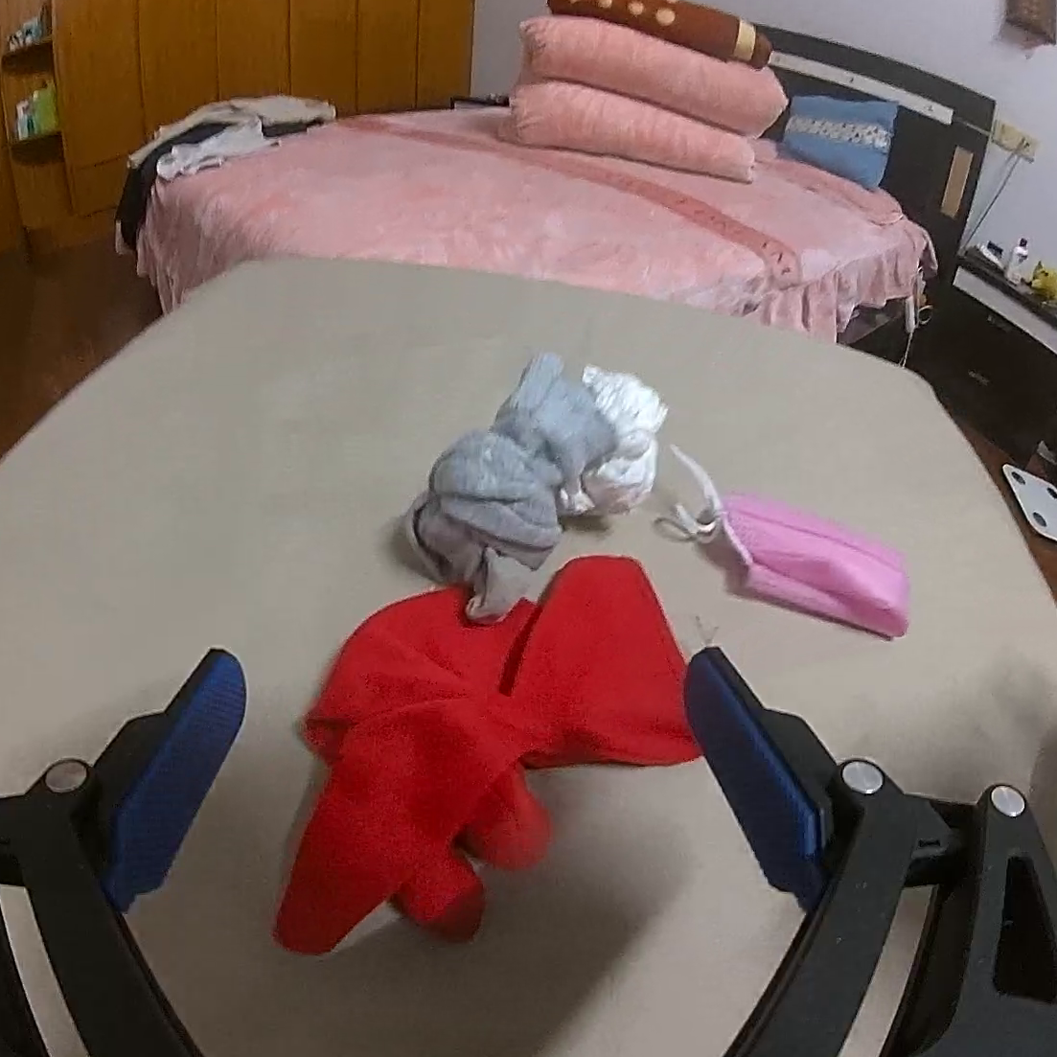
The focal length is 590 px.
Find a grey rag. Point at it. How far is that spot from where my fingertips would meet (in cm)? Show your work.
Where the fingertips would meet: pixel (465, 655), depth ≈ 13.1 cm
Grey rag: pixel (485, 523), depth ≈ 17.3 cm
Forward = object depth − fingertip depth = 17.3 − 13.1 = 4.2 cm
Right of the fingertips ≈ 0.6 cm
Down from the fingertips ≈ -2.8 cm
Straight-line distance = √(forward² + right² + down²) = √(4.2² + 0.6² + (-2.8)²) = 5.1 cm
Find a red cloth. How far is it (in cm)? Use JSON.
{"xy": [431, 718], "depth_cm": 13.8}
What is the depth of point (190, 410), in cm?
27.8
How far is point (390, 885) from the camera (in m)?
0.118
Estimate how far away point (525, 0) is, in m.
2.343
